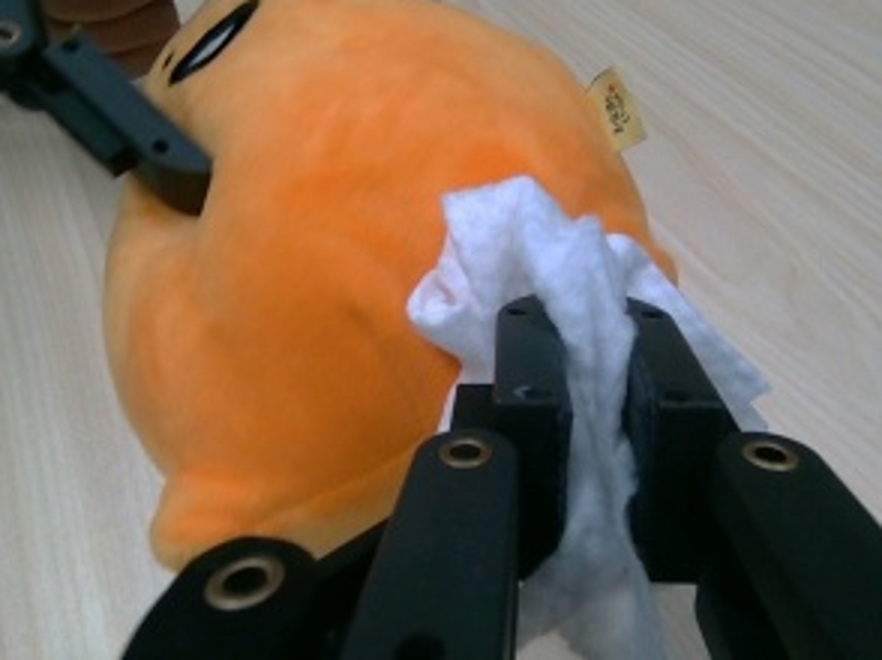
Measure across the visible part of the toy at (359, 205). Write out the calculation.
Physical size ≈ 11.7 cm
Opposite edges: (123, 407), (543, 49)
Size in pixels = √((543 − 123)² + (407 − 49)²) = 552 px
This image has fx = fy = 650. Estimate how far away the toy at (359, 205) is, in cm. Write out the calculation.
Distance = focal length × physical size / size in pixels = 650 × 11.7 / 552 = 13.8 cm
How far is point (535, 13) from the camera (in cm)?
32.1
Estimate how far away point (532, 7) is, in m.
0.33
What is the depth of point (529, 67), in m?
0.14
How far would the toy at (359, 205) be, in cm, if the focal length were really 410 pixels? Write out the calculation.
Distance = focal length × physical size / size in pixels = 410 × 11.7 / 552 = 8.7 cm
